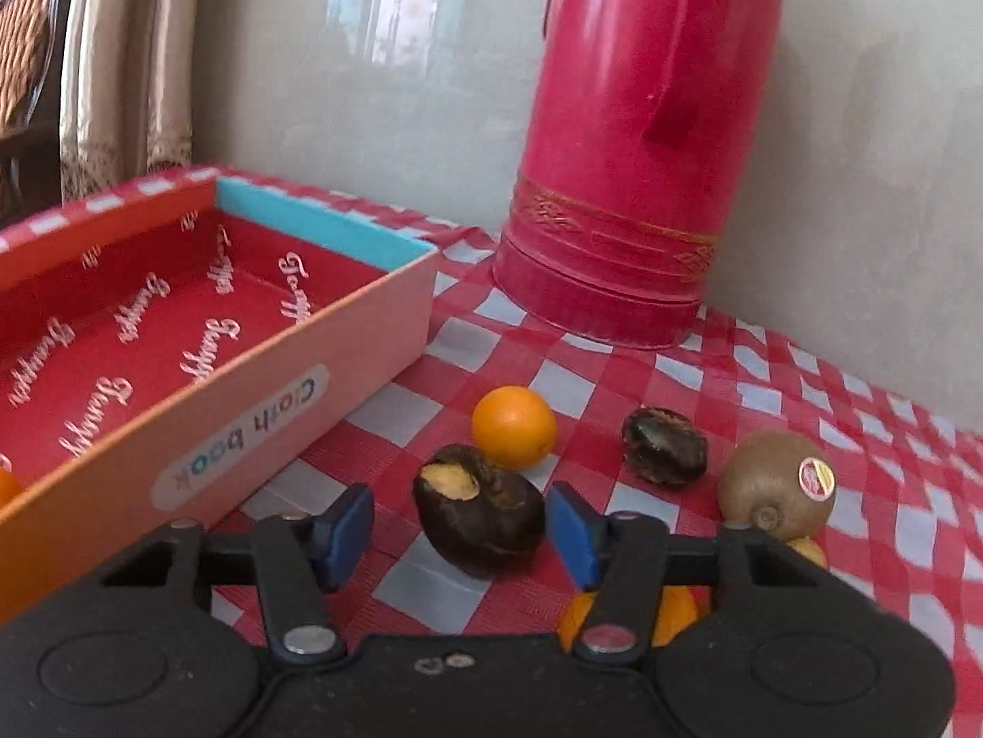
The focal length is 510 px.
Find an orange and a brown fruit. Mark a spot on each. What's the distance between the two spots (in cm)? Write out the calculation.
Orange: pixel (513, 427), depth: about 18.4 cm
Brown fruit: pixel (482, 516), depth: about 14.4 cm
Gap in the image plane: about 2.5 cm
Depth gap = 18.4 - 14.4 = 4.0 cm
Total distance = sqrt(gap in the image plane^2 + depth gap^2) = sqrt(2.5^2 + 4.0^2) = 4.7 cm
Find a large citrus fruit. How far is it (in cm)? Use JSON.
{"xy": [676, 605], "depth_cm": 10.8}
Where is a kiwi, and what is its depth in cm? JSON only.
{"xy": [778, 485], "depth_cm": 16.1}
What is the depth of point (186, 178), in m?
0.459
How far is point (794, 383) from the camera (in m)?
0.292
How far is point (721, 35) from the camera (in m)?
0.190
